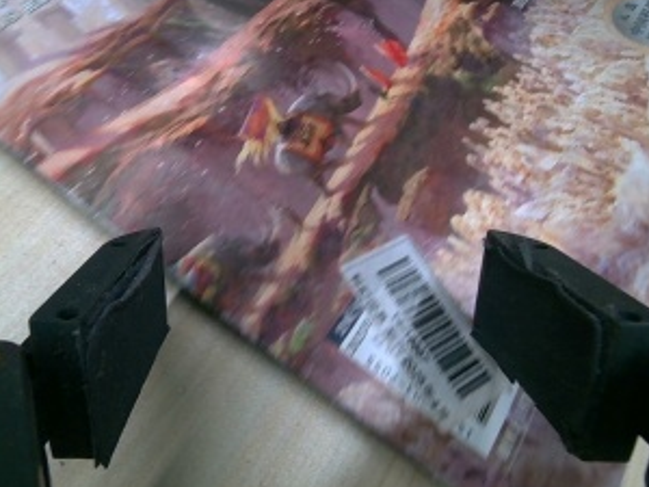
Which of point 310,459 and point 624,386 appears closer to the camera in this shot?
point 624,386

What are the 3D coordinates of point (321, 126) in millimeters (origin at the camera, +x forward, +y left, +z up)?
(121, 1, 30)

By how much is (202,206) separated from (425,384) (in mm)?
62

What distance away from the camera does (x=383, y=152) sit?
4.77 inches

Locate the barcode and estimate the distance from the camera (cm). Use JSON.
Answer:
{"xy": [425, 336], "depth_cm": 10.4}

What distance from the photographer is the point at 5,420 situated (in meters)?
0.046

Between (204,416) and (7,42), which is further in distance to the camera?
(7,42)

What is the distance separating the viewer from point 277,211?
10.9cm

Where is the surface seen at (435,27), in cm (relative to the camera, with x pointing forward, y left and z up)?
(14.2, -3.3, 6.5)

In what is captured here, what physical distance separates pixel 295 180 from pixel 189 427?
60 millimetres

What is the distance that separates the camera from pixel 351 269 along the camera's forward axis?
10.7cm

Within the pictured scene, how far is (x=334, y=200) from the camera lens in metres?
0.113

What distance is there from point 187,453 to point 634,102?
152mm

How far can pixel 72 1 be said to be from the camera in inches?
5.00

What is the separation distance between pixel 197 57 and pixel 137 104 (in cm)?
2.2

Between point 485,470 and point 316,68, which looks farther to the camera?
point 316,68

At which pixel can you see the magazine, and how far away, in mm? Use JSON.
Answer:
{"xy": [345, 117], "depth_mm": 124}

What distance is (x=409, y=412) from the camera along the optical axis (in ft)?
0.323

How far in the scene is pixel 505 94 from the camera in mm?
136
